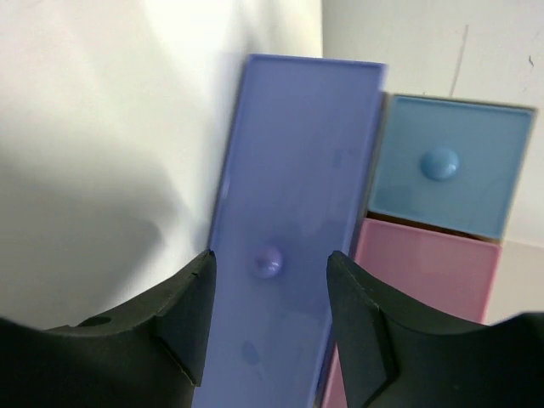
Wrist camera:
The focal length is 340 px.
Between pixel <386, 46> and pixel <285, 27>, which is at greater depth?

Pixel <386, 46>.

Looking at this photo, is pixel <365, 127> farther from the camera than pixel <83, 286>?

Yes.

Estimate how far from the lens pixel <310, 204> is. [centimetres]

17.1 cm.

